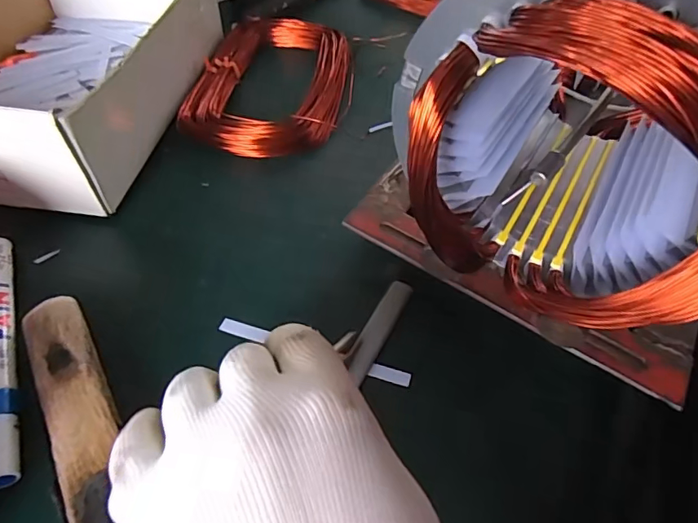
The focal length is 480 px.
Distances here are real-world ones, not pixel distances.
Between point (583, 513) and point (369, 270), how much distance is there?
0.237 metres

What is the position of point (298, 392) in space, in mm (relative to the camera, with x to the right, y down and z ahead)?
(-16, 40, 157)

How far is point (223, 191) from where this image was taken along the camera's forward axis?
0.343 meters

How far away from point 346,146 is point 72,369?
0.234m

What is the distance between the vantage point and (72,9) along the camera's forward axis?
45.1 cm

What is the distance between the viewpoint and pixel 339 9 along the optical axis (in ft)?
1.667

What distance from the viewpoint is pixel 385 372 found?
26.7cm

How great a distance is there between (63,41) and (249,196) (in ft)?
0.820

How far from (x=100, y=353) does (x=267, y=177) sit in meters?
0.160

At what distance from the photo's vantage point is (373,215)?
0.963ft

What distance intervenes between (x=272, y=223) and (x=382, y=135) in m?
0.122

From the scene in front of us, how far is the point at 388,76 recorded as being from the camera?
418 millimetres

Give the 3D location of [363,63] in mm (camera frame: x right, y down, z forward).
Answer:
(13, -185, 431)

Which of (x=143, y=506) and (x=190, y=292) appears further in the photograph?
(x=190, y=292)

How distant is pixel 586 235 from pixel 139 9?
44.7 centimetres

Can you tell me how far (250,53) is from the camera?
1.378 ft

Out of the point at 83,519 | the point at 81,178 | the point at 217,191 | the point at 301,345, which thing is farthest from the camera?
the point at 217,191

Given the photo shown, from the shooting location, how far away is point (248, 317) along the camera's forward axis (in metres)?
0.285

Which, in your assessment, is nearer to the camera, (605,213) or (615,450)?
(605,213)

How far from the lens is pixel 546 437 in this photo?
0.378 metres

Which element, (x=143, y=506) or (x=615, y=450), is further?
(x=615, y=450)

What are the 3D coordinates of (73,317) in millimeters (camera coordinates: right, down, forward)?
(-146, 28, 265)

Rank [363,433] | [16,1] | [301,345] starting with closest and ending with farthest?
1. [363,433]
2. [301,345]
3. [16,1]
